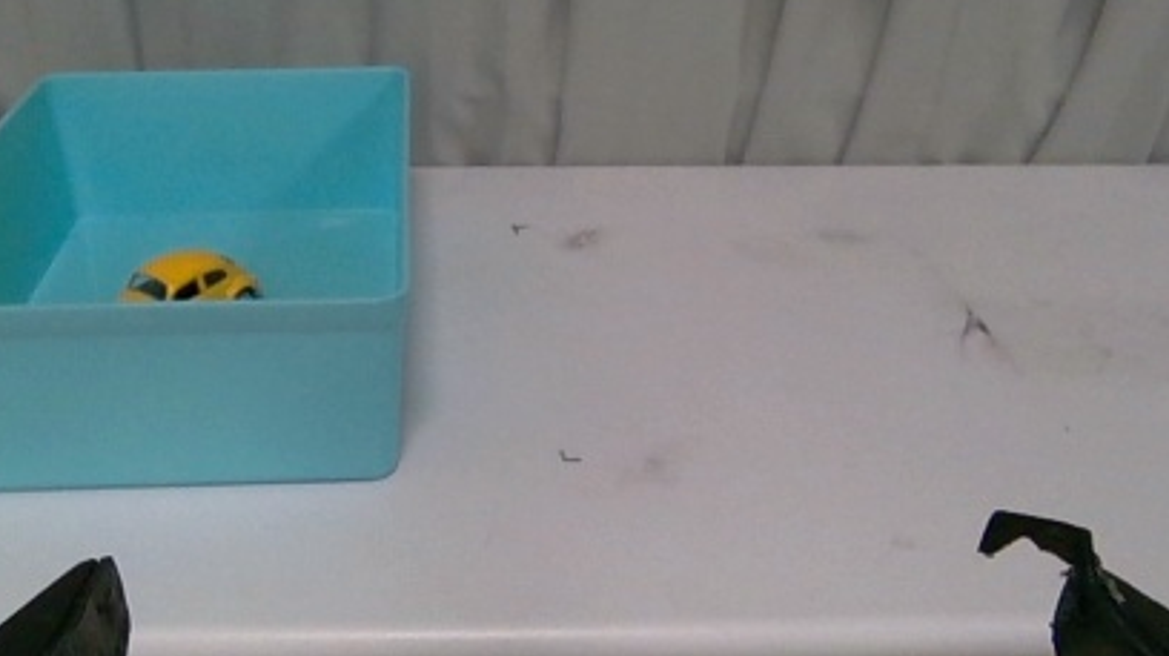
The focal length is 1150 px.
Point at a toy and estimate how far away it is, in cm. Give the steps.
Position in the image: (181, 276)
Edge pixels: (132, 277), (250, 273)
Size in pixels = sqrt((250 - 132)^2 + (277 - 273)^2) = 118 px
Physical size: about 6.1 cm
Distance = focal length * physical size / size in pixels = 1150 * 6.1 / 118 = 59.4 cm
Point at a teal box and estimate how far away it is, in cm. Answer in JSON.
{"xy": [104, 196], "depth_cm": 75.1}
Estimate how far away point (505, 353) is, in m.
0.619
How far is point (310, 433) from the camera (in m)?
0.484
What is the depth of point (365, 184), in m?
0.755
